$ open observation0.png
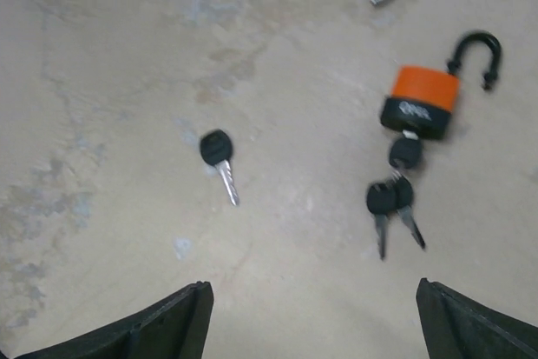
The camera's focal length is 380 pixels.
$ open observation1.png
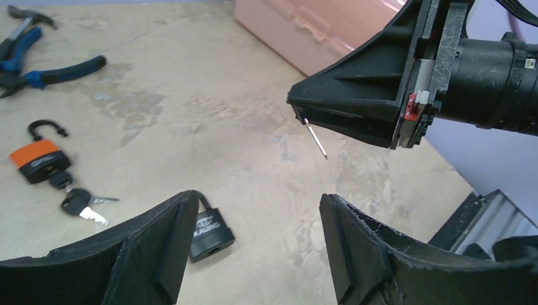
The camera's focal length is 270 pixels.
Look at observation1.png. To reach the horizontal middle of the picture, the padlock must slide right.
